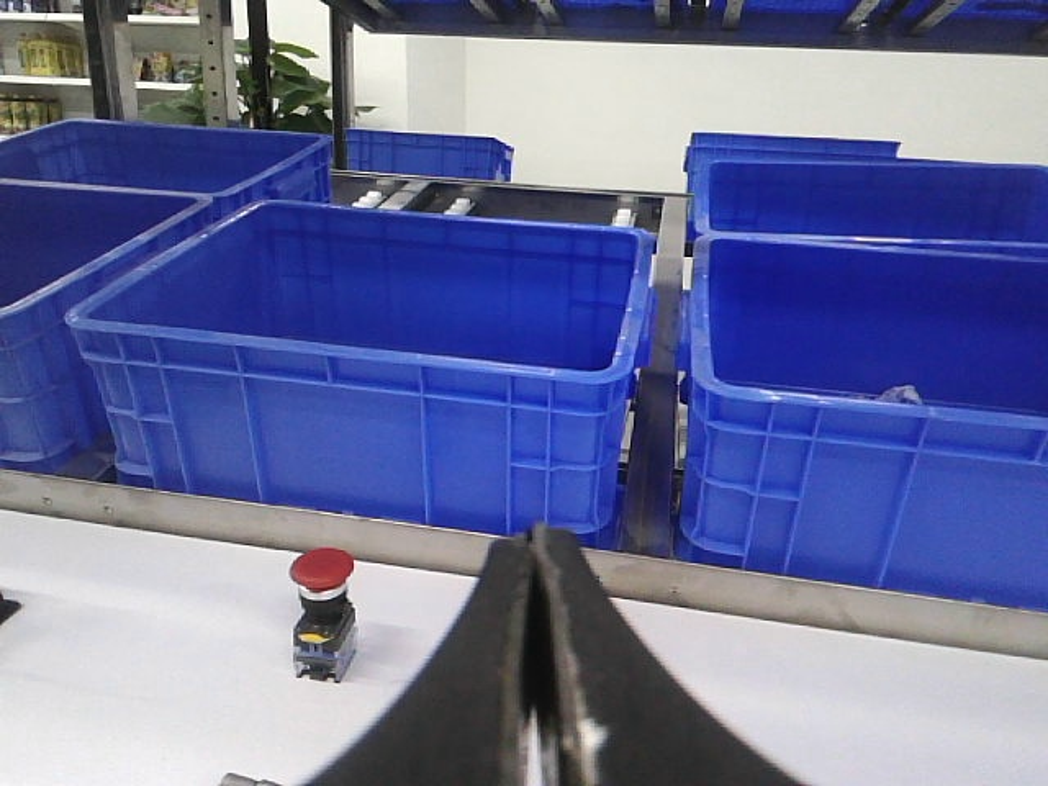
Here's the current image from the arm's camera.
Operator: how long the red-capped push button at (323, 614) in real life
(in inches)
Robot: I'd guess 3.2 inches.
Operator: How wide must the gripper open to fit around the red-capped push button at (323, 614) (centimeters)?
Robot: 3.3 centimeters or so.
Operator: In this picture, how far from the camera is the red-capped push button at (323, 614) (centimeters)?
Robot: It's about 49.6 centimeters away.
